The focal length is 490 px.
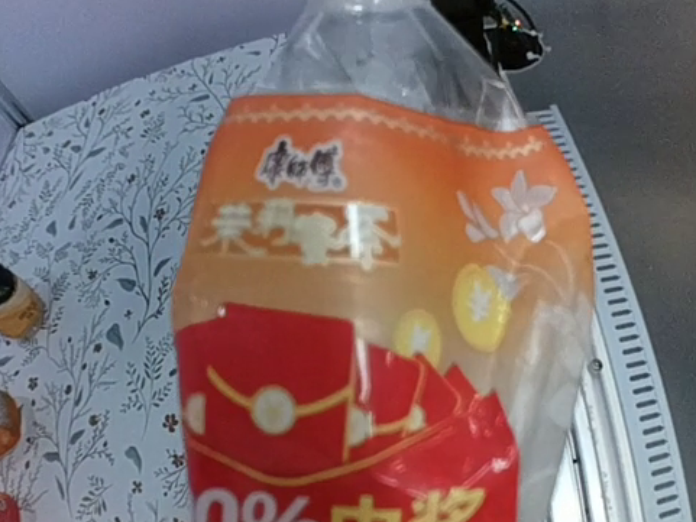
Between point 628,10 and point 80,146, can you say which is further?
point 80,146

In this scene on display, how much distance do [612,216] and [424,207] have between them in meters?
0.43

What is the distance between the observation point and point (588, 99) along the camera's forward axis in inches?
19.04

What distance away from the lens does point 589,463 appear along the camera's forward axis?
312 millimetres

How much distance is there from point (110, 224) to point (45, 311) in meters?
0.13

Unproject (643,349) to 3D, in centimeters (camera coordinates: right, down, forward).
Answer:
(23.7, 6.9, 34.3)

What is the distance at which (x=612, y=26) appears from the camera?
21.25 inches

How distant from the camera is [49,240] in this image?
56.7 centimetres

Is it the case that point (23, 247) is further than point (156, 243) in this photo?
Yes

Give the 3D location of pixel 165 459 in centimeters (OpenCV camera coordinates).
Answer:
(-16.0, 17.2, 38.8)

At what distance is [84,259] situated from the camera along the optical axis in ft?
1.75

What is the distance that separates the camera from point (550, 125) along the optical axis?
1.557 feet

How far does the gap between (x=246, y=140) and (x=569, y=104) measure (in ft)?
1.71

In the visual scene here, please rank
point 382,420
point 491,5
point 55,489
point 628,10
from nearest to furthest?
point 382,420, point 55,489, point 491,5, point 628,10

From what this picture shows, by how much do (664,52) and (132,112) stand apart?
0.74 meters

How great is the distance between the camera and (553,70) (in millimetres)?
516

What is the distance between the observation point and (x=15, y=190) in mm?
653

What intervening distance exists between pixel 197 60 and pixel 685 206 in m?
0.67

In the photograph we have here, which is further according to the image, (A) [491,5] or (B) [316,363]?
(A) [491,5]

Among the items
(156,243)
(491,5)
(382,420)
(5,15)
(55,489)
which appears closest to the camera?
(382,420)

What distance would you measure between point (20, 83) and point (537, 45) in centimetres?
86.4

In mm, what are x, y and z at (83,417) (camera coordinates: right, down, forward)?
(-265, 153, 427)

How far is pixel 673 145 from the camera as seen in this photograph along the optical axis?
1.411 feet
